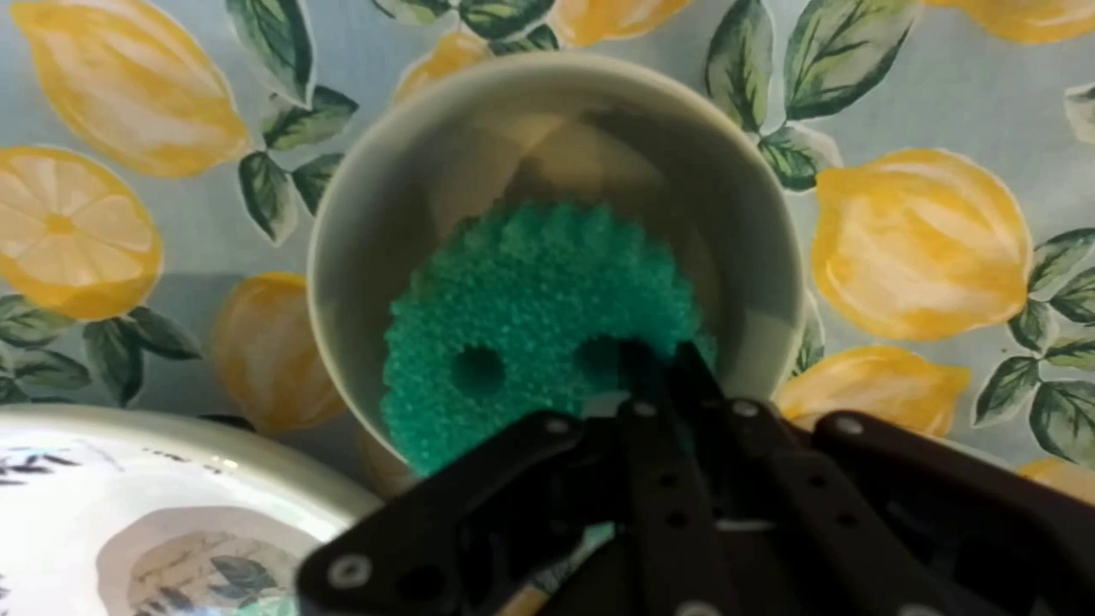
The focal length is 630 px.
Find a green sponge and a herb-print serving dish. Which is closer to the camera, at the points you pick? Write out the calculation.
Green sponge: pixel (549, 281), depth: about 15.6 cm
Herb-print serving dish: pixel (168, 512), depth: about 30.4 cm
Compare the depths: 15.6 < 30.4
Closer: green sponge
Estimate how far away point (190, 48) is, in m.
0.226
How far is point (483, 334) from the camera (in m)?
0.159
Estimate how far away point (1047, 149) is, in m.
0.220
